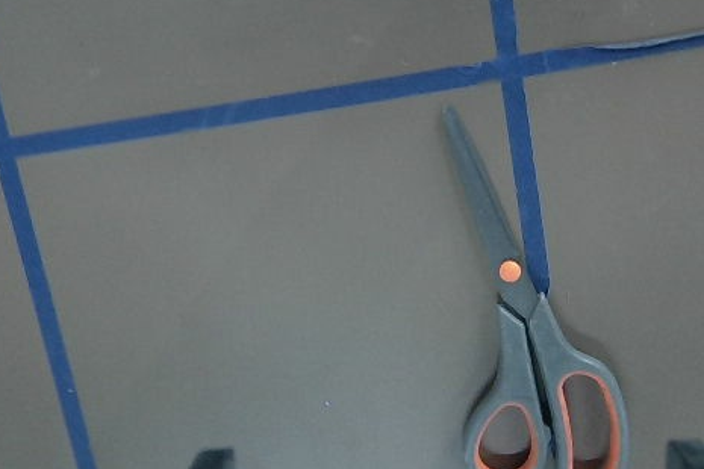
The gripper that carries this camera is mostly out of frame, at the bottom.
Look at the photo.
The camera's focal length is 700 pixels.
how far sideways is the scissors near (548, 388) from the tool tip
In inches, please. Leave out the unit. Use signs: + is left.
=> -2
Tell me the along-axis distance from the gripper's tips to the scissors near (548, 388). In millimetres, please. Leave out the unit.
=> 161
